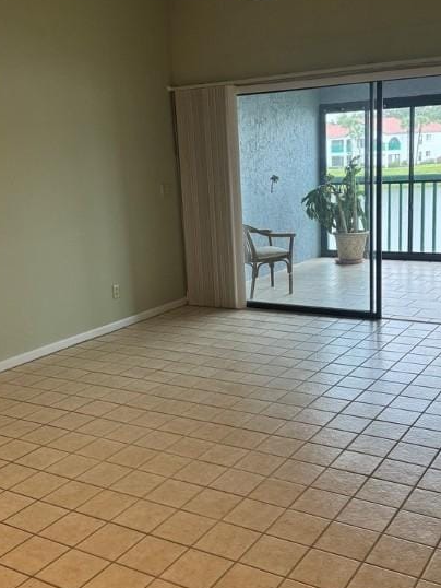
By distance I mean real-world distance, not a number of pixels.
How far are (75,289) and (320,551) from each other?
128 inches

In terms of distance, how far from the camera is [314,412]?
11.1ft

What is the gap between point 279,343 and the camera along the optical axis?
4.73 m

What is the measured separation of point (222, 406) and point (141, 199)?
260 cm

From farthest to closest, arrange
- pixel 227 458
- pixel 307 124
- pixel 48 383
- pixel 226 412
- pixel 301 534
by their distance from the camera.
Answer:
pixel 307 124
pixel 48 383
pixel 226 412
pixel 227 458
pixel 301 534

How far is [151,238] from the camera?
5.71m

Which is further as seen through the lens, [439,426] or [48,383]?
[48,383]

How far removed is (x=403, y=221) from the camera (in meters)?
8.48

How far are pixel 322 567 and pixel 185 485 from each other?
30.6 inches

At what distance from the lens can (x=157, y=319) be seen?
18.7ft

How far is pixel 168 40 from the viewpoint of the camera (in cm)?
577

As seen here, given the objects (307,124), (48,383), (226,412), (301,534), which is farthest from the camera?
(307,124)

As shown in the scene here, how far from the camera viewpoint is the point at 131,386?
155 inches

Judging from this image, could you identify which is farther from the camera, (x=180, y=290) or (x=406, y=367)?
(x=180, y=290)

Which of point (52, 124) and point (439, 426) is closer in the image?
point (439, 426)

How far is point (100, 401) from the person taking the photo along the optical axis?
146 inches

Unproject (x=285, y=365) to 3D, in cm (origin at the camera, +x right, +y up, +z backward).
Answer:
(44, -48, -419)

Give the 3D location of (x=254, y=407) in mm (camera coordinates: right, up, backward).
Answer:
(193, -631, -3488)

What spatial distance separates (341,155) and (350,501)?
13.1 ft

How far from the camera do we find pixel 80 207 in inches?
193

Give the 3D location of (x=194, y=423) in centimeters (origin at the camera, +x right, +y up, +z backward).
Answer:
(-13, -68, -331)

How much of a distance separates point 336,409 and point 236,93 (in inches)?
129

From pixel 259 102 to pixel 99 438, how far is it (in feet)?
13.0
